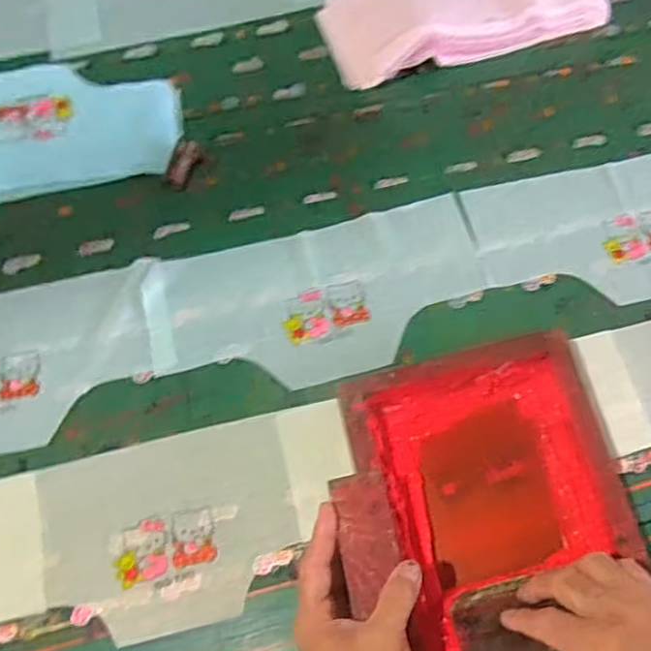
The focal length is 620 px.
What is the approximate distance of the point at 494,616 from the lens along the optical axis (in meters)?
0.428

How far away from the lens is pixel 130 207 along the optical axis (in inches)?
28.29

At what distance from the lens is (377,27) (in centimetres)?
73.9

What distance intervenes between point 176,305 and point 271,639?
1.101 feet

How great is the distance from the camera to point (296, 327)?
626 mm

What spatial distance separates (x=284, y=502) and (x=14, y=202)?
1.460 feet

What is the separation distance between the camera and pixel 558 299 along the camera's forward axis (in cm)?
59.0

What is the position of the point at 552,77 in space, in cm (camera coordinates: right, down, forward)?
(26.8, -28.2, 73.1)

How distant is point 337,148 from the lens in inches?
28.38

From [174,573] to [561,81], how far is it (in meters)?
0.663

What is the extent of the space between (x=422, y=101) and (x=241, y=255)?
0.895 feet

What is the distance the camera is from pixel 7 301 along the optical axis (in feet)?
2.264

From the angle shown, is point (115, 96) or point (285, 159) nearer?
point (285, 159)

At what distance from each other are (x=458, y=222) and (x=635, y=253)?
0.186 metres

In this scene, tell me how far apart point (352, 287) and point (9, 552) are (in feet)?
1.264

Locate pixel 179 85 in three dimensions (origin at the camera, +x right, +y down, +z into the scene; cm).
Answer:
(-15.3, -26.3, 80.2)

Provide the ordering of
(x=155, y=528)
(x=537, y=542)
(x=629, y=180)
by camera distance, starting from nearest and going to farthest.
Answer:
(x=537, y=542) < (x=155, y=528) < (x=629, y=180)

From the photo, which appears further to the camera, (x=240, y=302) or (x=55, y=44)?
(x=55, y=44)

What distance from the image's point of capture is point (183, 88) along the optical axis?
79.7 cm

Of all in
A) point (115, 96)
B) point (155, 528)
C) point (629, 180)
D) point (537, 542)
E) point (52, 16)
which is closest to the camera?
point (537, 542)

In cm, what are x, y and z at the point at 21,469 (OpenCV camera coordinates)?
(-26.5, 13.5, 60.7)

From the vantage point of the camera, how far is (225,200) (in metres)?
0.713
